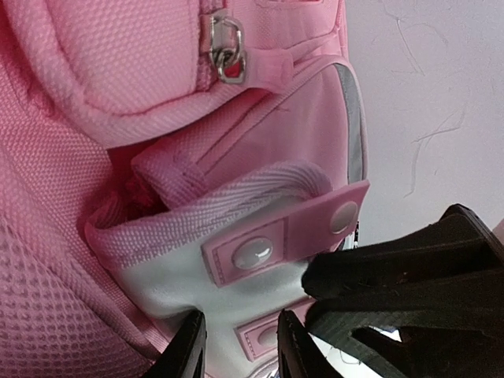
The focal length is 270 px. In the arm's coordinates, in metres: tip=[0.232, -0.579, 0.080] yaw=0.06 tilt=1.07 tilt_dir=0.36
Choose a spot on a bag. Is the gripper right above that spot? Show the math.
Bag: at (179, 173)
Going straight down, the gripper lands at: (246, 319)
Error right in the image ≈ -0.022 m
Error up in the image ≈ 0.057 m
Image right, in the arm's axes = (cos(yaw), sin(yaw)) = (cos(0.06), sin(0.06)) = (0.998, 0.060)
Image up, in the arm's axes = (-sin(yaw), cos(yaw)) = (-0.060, 0.998)
Move = error right · image right + error up · image up = -0.022 · (0.998, 0.060) + 0.057 · (-0.060, 0.998) = (-0.025, 0.056) m
Goal = tip + move = (0.232, -0.579) + (-0.025, 0.056) = (0.207, -0.523) m
Distance to move = √((-0.025)² + 0.056²) = 0.061 m
Lined up (within 0.02 m)? 0.061 ≥ 0.02, so no
